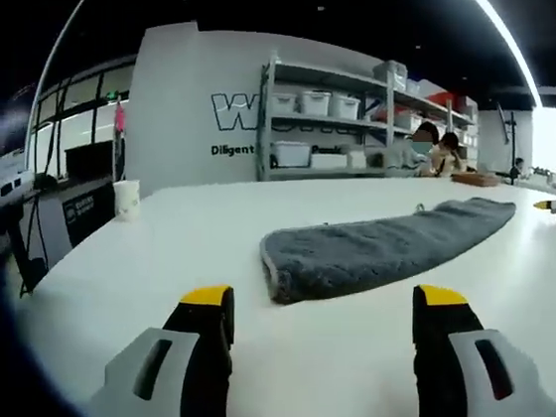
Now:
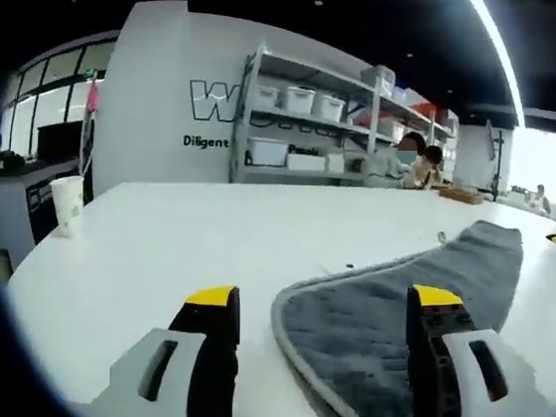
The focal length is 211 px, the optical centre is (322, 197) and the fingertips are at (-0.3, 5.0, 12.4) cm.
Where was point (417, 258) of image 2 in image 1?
[383, 219]
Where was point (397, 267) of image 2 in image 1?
[362, 224]
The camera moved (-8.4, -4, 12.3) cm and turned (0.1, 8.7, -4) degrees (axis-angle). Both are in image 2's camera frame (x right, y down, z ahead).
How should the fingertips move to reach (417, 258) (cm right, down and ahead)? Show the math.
Same point in image 1: (383, 219)
Lens distortion: too large to triangulate
Depth by eye ≈ 28.0 cm
Right of the camera ≈ 14.1 cm
Down from the camera ≈ 9.0 cm
From the fingertips = (right, down, depth) - fingertips = (14.1, 9.0, 28.0) - (-0.3, 5.0, 12.4) = (14.4, 4.0, 15.6) cm
If I closed now, would that point be between the fingertips? no
